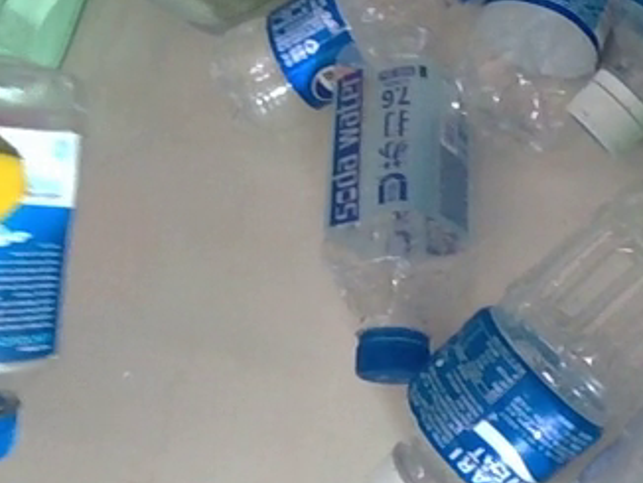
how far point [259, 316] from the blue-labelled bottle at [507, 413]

about 7.7 in

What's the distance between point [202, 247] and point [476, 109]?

about 8.3 in

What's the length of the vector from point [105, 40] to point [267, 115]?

about 10.6 in

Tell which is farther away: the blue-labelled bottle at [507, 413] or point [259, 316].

point [259, 316]

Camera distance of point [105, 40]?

about 25.0 in

